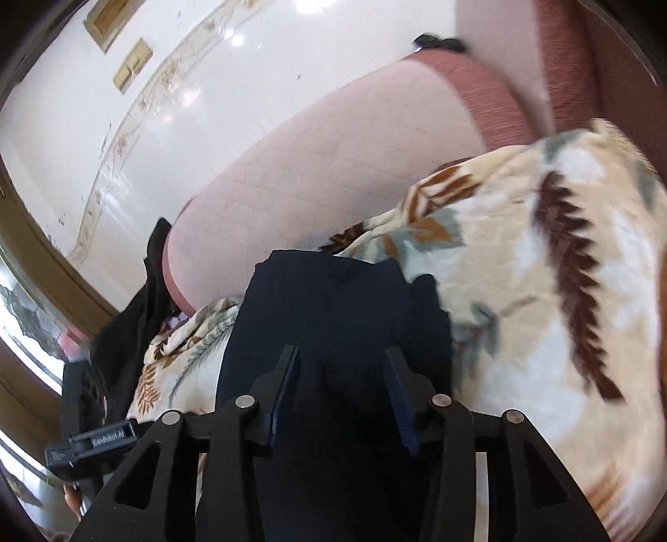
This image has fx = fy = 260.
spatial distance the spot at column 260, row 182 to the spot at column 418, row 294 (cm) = 32.8
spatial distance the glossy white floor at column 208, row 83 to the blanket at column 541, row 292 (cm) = 80.9
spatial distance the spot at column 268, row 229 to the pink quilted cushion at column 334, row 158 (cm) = 16.0
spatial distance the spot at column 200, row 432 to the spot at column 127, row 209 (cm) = 105.0
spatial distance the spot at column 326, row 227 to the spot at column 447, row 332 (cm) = 26.2
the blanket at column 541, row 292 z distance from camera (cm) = 15.7
